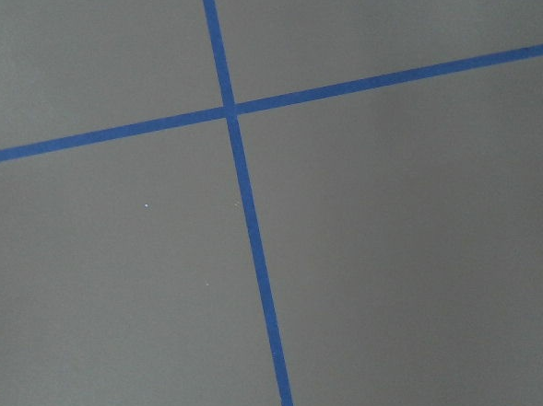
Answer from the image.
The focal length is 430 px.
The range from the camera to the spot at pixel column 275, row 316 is 0.37 meters.
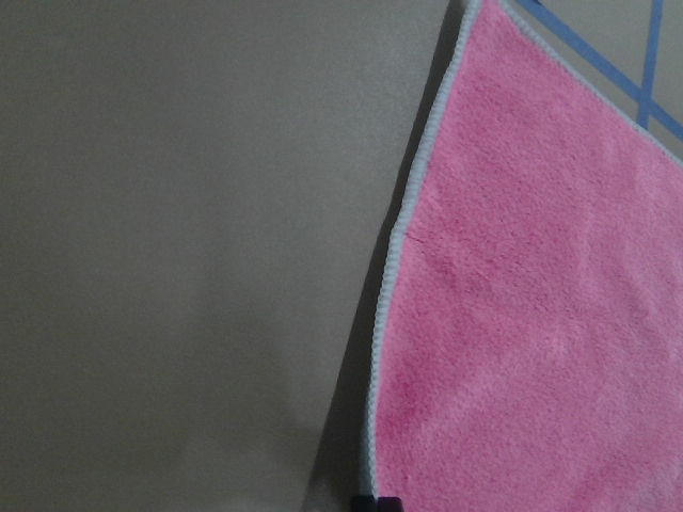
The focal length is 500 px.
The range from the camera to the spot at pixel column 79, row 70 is 0.15 meters.
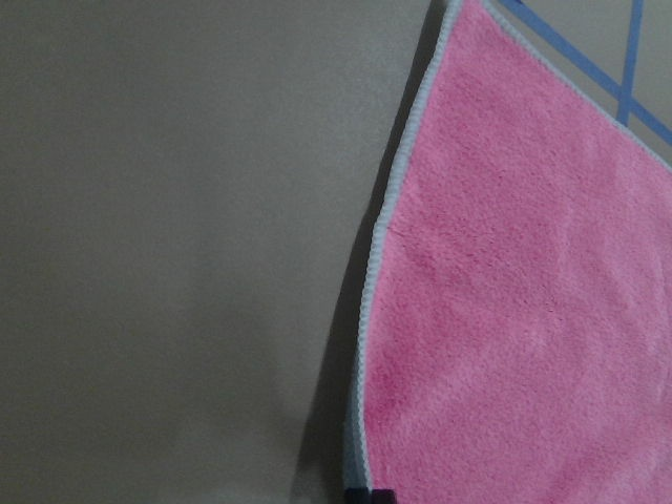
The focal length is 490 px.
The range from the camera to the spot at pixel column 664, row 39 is 0.32 meters.
